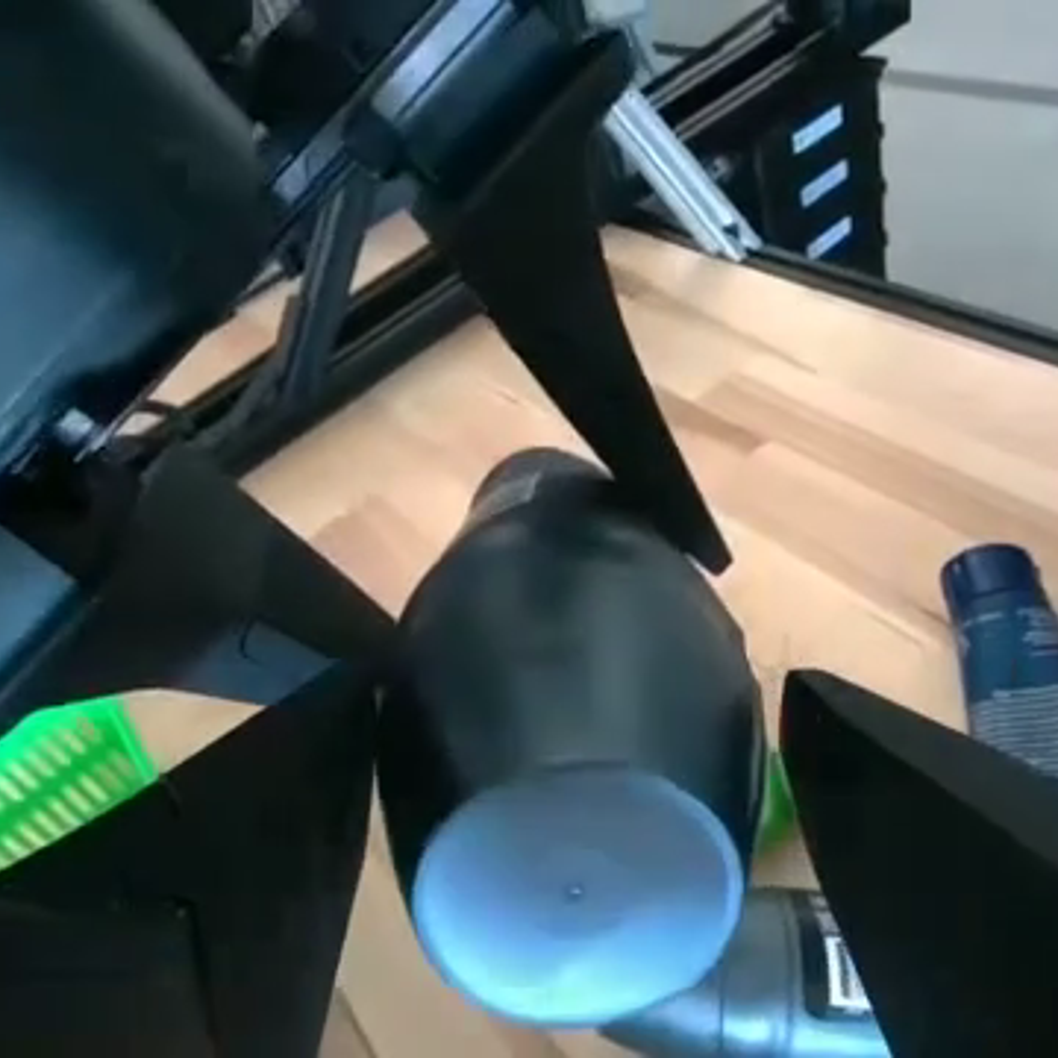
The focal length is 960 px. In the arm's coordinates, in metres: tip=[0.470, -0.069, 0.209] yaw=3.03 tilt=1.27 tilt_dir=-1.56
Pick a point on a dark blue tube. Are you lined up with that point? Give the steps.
Dark blue tube: at (1012, 624)
Going straight down, the gripper lands at: (584, 704)
Error right in the image ≈ 0.095 m
Error up in the image ≈ 0.139 m
Image right, in the arm's axes = (cos(yaw), sin(yaw)) = (cos(3.03), sin(3.03)) = (-0.994, 0.111)
Image up, in the arm's axes = (-sin(yaw), cos(yaw)) = (-0.111, -0.994)
Move = error right × image right + error up × image up = 0.095 × (-0.994, 0.111) + 0.139 × (-0.111, -0.994) = (-0.110, -0.128) m
Goal = tip + move = (0.470, -0.069) + (-0.110, -0.128) = (0.360, -0.197) m
Length of the move = √((-0.110)² + (-0.128)²) = 0.169 m
Lined up (within 0.02 m)? 0.169 ≥ 0.02, so no
